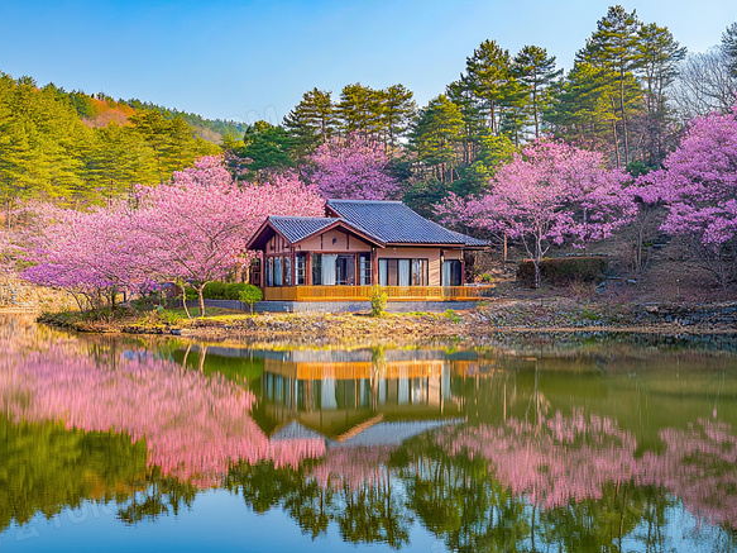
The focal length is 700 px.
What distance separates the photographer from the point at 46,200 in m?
61.3

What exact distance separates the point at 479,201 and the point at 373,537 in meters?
40.5

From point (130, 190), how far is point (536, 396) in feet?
186

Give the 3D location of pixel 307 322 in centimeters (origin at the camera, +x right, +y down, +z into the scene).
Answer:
(-254, 190, 2911)

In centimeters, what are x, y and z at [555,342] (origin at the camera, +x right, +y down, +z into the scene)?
(662, 233, 2506)

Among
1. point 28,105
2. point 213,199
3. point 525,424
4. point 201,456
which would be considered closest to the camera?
point 201,456

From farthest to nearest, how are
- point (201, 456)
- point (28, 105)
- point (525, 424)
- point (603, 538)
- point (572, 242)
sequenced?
point (28, 105), point (572, 242), point (525, 424), point (201, 456), point (603, 538)

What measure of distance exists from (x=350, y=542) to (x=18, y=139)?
63841 millimetres

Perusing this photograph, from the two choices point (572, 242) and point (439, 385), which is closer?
point (439, 385)

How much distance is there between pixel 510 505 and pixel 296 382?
28.7 ft

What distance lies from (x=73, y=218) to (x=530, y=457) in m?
33.8

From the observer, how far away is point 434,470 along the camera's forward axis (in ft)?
28.8

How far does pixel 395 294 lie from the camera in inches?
1339

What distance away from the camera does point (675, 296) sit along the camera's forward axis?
32.6 m

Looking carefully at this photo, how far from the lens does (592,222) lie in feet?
154

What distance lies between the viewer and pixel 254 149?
58686 millimetres

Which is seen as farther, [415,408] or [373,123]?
[373,123]

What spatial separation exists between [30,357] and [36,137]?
49.6 m

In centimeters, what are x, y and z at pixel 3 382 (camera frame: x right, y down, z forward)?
(-824, 240, 1543)

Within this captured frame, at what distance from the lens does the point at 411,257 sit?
123ft

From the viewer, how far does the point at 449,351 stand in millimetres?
22500

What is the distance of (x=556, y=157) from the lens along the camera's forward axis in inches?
1722

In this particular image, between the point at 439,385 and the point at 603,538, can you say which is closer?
the point at 603,538
